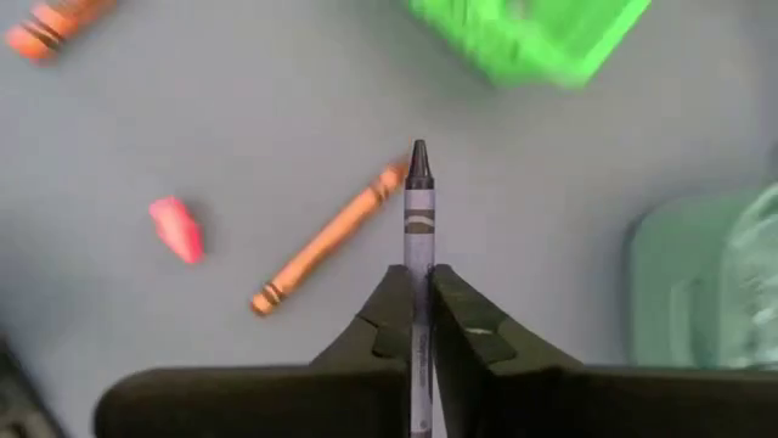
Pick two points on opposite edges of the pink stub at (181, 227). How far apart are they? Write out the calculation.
Real size ≈ 1.4 cm
Endpoints: (163, 241), (193, 219)
Size in the image = √((193 - 163)² + (241 - 219)²) = 37 px
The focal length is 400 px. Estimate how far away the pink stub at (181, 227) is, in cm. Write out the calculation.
Depth = focal length · real size / size in the image = 400 · 1.4 / 37 = 15.1 cm
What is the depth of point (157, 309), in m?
0.163
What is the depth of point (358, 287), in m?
0.170
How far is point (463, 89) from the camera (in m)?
0.171
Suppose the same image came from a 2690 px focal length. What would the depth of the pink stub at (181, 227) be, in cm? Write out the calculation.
Depth = focal length · real size / size in the image = 2690 · 1.4 / 37 = 101.8 cm
